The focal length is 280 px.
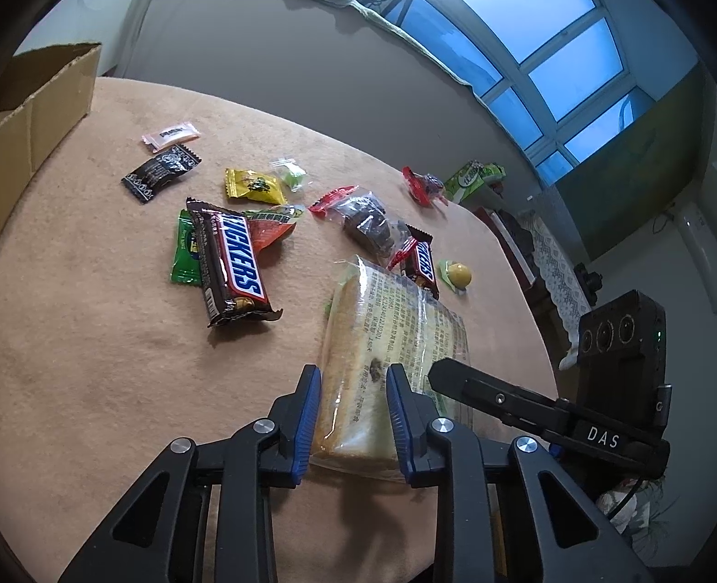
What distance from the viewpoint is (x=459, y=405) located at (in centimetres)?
14.2

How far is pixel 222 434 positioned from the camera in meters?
0.098

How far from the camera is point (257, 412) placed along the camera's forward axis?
114mm

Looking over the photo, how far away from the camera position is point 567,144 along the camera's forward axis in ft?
4.920

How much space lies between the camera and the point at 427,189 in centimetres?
32.5

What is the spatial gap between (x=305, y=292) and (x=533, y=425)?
14.2 cm

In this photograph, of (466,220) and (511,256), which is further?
(511,256)

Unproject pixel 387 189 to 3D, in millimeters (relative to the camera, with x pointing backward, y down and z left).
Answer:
(-307, -117, -33)

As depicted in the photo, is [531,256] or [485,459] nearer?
[485,459]

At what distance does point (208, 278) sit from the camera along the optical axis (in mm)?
119

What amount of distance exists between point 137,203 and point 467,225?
1.416 ft

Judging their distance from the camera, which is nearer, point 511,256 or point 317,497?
point 317,497

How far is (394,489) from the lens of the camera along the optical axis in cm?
13.1

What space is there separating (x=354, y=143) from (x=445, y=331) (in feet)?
2.417

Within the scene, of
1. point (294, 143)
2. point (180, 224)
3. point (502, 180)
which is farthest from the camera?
point (502, 180)

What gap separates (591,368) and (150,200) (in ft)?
1.023

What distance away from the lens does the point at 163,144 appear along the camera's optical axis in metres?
0.146

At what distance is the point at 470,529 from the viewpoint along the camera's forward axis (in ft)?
0.128

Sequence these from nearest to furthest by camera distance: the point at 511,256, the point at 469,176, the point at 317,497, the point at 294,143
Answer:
the point at 317,497 → the point at 294,143 → the point at 511,256 → the point at 469,176

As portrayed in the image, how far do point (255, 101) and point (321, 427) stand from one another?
73.2 cm

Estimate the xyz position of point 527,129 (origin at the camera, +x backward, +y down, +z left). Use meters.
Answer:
(-1.529, -1.196, -1.236)

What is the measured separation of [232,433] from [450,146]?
94.8 cm

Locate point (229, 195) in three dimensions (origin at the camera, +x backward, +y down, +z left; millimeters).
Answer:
(-162, -63, 83)
